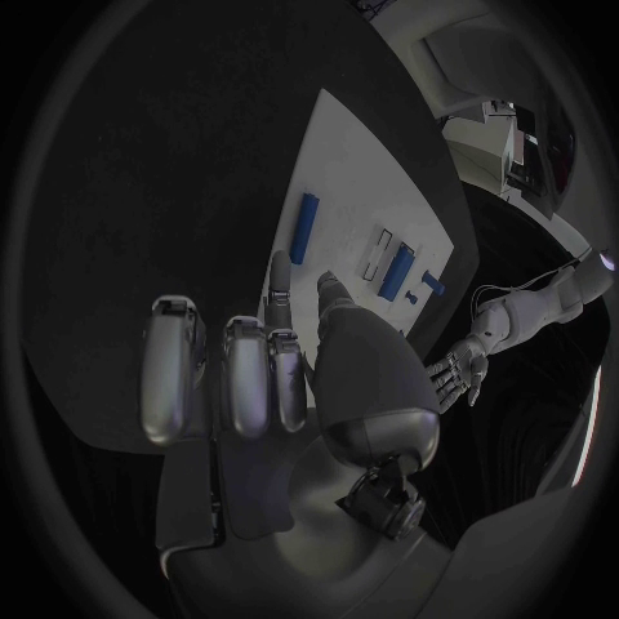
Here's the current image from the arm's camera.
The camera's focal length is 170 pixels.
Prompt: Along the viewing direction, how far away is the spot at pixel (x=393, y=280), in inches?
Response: 8.2 in from the camera.

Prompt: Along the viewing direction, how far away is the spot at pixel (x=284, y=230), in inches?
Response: 5.8 in from the camera.

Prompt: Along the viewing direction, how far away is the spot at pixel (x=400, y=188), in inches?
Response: 6.8 in from the camera.

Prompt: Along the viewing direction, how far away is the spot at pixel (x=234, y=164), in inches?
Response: 4.2 in from the camera.

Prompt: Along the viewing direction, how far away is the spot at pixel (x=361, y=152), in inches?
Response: 5.3 in from the camera.

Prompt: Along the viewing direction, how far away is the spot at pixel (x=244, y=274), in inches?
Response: 6.0 in from the camera.

